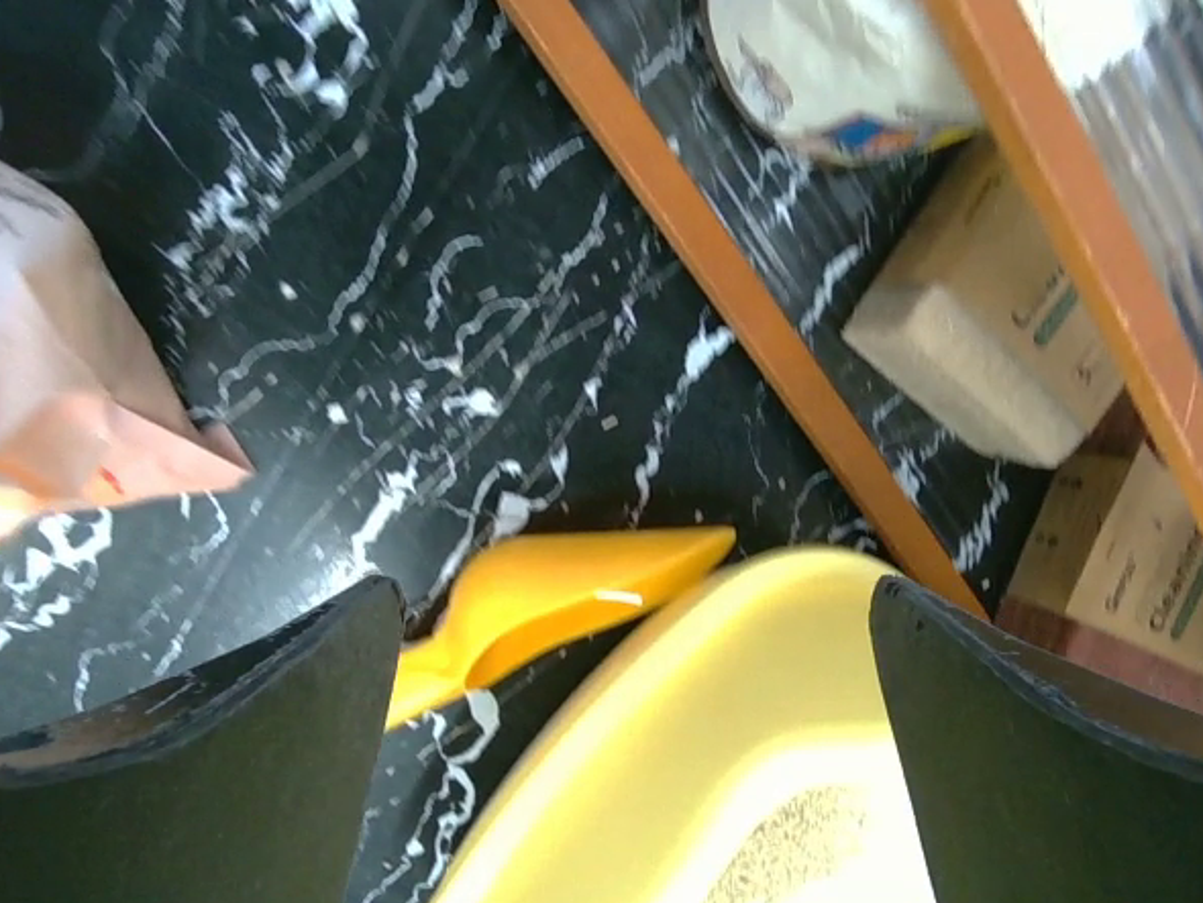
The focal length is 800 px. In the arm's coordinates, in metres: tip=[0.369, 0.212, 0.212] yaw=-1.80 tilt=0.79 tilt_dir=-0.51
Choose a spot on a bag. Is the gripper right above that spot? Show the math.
Bag: pixel (92, 429)
Spot straight below the gripper: (518, 492)
Gap right in the picture ~ -0.113 m
Gap up in the picture ~ 0.032 m
Picture right, in the arm's axes = (cos(yaw), sin(yaw)) = (cos(-1.80), sin(-1.80)) = (-0.227, -0.974)
Picture up, in the arm's axes = (-sin(yaw), cos(yaw)) = (0.974, -0.227)
Move = gap right * picture right + gap up * picture up = -0.113 * (-0.227, -0.974) + 0.032 * (0.974, -0.227) = (0.057, 0.103) m
New position = tip + move = (0.369, 0.212) + (0.057, 0.103) = (0.426, 0.315) m
Length of the move = sqrt(0.057**2 + 0.103**2) = 0.118 m
Lined up (within 0.02 m)? 0.118 >= 0.02, so no
